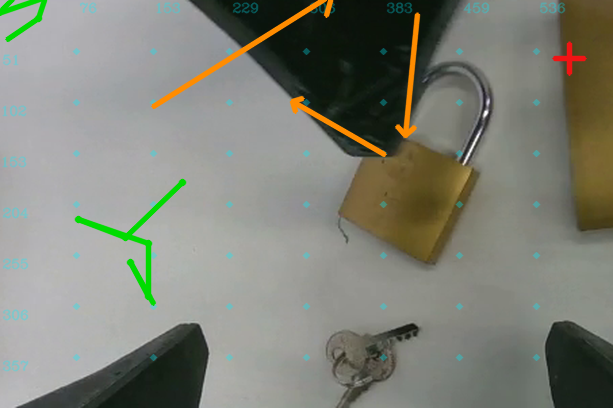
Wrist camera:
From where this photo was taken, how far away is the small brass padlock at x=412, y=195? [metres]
0.174
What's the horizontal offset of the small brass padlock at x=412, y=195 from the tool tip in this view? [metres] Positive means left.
-0.010
